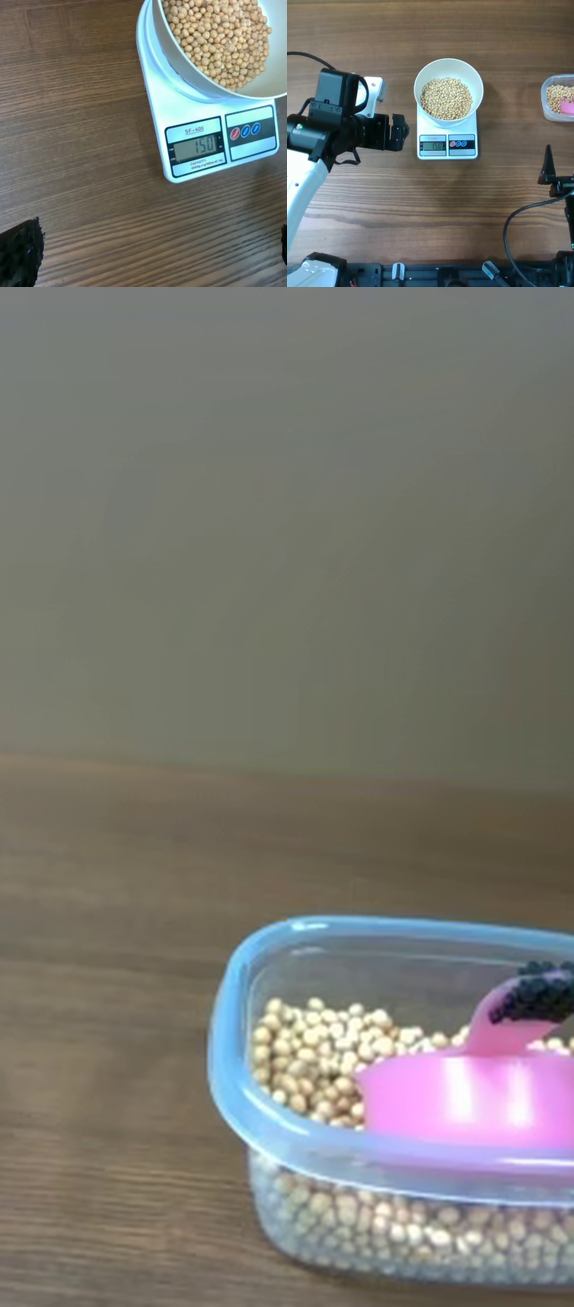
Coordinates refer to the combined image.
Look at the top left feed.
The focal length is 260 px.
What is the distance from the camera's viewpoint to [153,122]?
0.285 m

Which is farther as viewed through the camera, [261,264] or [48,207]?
[261,264]

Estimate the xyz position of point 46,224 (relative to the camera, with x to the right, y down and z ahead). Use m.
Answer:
(-0.093, 0.079, 0.261)

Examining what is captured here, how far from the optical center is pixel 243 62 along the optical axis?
0.248m

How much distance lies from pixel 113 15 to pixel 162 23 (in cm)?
11.4

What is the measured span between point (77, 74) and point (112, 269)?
0.671 feet

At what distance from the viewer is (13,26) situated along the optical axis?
259mm

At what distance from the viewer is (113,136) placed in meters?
0.276

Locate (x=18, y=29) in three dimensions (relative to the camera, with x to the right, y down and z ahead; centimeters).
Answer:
(-11.9, -10.9, 26.0)

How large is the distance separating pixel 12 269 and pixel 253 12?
0.298 meters

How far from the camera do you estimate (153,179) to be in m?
0.284

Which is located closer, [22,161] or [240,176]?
[22,161]

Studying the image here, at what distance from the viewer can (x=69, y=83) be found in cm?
26.8

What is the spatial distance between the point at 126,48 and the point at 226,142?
0.150m

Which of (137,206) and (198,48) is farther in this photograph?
(137,206)

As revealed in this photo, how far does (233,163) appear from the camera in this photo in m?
0.290

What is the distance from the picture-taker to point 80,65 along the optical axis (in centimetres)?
27.1
